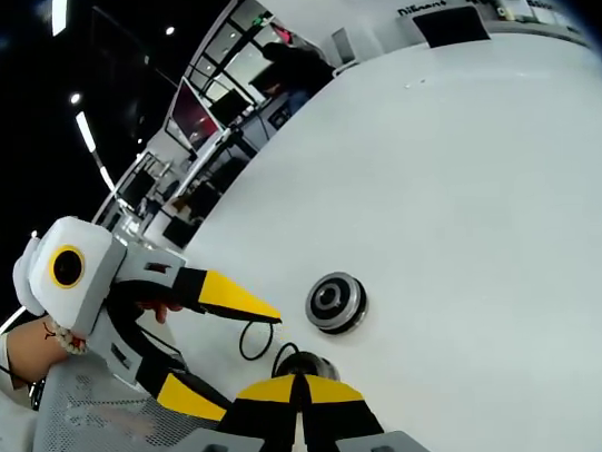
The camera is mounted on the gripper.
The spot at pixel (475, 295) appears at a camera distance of 10.6 cm.
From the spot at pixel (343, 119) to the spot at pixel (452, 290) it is 39.9 cm.
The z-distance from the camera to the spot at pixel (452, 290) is 11.8 cm.
